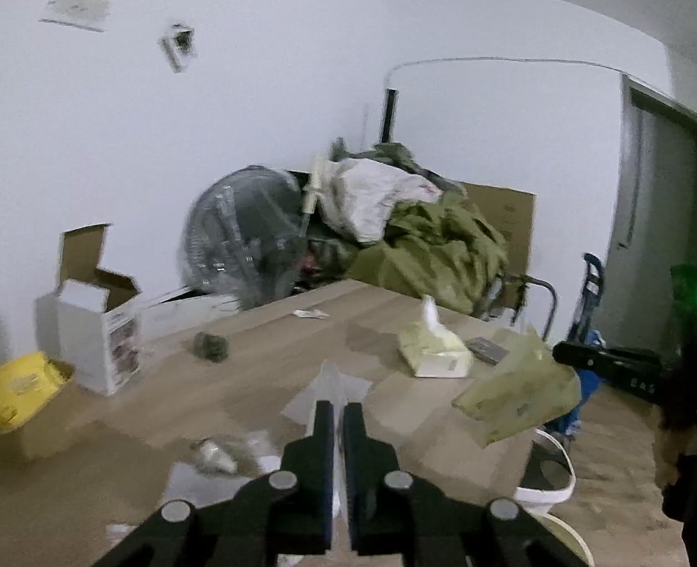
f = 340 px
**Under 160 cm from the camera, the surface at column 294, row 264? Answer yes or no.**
yes

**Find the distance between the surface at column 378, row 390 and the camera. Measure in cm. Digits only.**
48.2

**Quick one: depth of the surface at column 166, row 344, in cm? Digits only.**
52.7

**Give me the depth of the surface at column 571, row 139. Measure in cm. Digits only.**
166.3

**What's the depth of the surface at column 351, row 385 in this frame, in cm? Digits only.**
48.3

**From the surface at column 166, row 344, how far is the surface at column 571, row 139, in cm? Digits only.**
228.1

